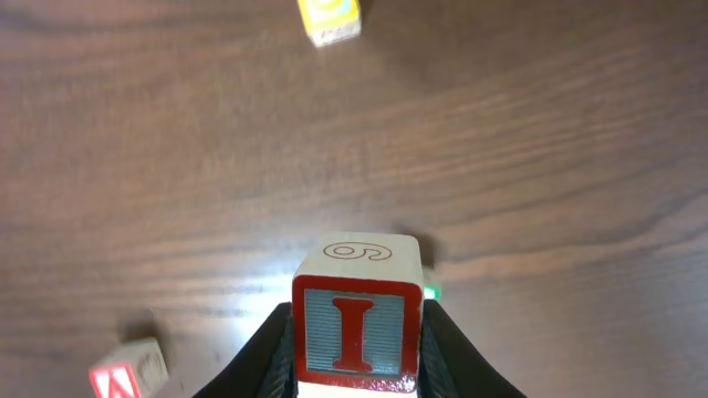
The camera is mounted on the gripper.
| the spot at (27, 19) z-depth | 0.228 meters. |
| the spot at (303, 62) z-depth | 0.222 meters. |
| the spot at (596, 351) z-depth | 0.239 meters. |
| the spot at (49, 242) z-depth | 0.252 meters. |
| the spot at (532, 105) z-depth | 0.218 meters. |
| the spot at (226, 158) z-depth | 0.234 meters. |
